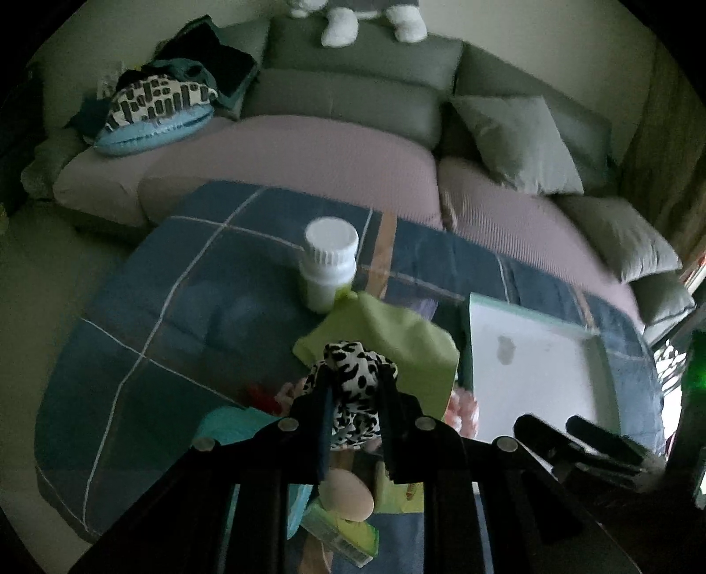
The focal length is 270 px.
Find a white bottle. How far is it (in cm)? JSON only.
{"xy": [330, 265], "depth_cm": 24.2}
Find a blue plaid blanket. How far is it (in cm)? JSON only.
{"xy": [177, 300], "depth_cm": 26.6}
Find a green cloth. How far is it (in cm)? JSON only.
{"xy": [397, 345], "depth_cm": 21.5}
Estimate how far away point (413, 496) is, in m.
0.178
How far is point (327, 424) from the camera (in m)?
0.080
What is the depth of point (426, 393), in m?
0.177
